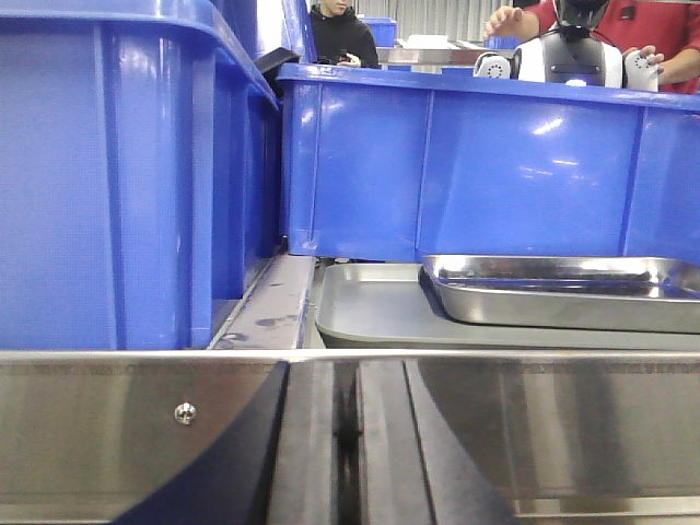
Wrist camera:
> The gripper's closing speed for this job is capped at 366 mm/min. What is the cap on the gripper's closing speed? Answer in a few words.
366 mm/min
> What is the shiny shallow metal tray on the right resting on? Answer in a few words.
A flat grey tray or lid
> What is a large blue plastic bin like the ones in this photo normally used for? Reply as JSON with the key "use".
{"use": "storing and carrying items"}
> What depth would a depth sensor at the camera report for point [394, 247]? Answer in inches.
20.3 inches
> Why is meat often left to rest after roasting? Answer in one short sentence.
Resting helps the meat keep its juices when it is cut.
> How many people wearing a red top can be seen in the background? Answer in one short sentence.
There is one person in a red top.
